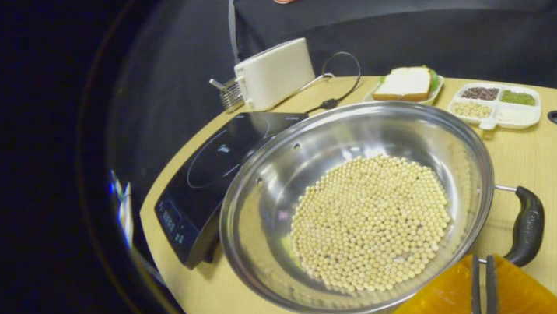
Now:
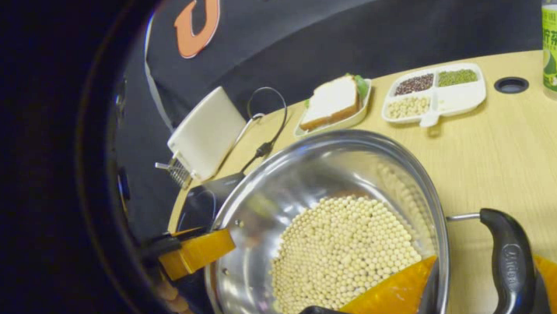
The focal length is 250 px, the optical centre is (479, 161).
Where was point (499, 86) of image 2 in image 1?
[551, 116]
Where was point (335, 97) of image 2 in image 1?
[410, 81]
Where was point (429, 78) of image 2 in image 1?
[494, 91]
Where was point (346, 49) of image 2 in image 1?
[428, 45]
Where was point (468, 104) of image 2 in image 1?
[522, 122]
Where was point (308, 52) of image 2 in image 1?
[392, 36]
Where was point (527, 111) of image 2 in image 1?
out of view
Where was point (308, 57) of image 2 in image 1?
[390, 41]
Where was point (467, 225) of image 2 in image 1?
[489, 214]
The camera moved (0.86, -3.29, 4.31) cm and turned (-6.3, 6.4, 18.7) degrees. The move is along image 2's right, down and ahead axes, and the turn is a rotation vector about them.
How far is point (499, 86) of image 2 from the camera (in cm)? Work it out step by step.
Match in image 1: (551, 116)
Lens distortion: too large to triangulate
Depth by eye ≈ 39.1 cm
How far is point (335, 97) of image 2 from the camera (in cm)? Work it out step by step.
Match in image 1: (410, 81)
Lens distortion: too large to triangulate
Depth by eye ≈ 38.1 cm
